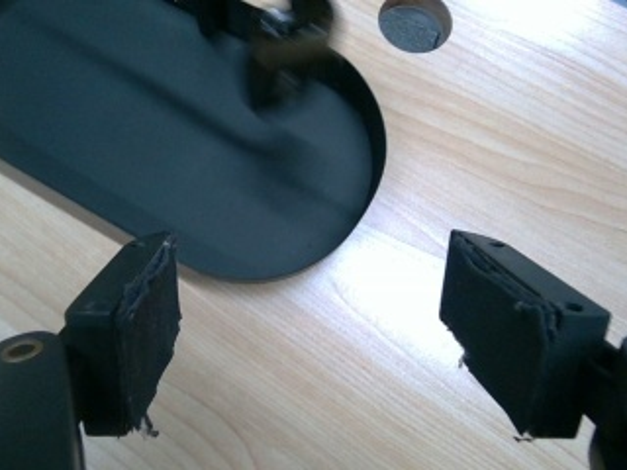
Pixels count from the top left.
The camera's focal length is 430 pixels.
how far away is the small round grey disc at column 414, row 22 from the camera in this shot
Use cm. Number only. 29.5
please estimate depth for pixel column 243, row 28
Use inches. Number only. 10.8
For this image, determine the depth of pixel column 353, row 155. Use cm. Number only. 26.9
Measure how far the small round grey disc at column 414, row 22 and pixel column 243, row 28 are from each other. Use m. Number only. 0.116
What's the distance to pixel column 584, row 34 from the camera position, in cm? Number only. 30.1
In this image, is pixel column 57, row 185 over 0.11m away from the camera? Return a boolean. true
